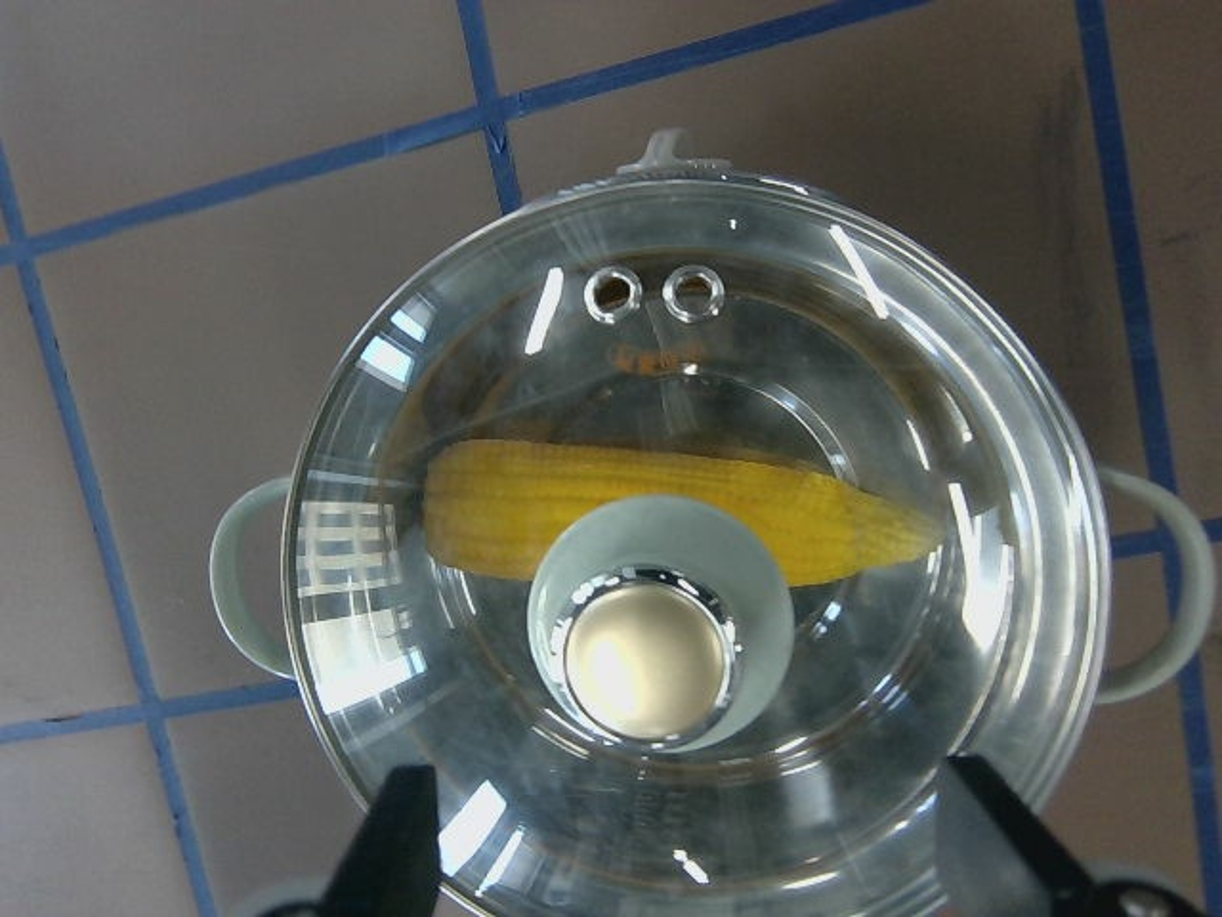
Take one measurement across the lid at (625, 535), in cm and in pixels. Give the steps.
Real size ≈ 24.0 cm
Opposite edges: (287, 535), (1102, 535)
Size in pixels = 1102 − 287 = 815 px
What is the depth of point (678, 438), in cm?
33.2
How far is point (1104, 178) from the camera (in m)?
0.351
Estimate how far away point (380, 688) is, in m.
0.297
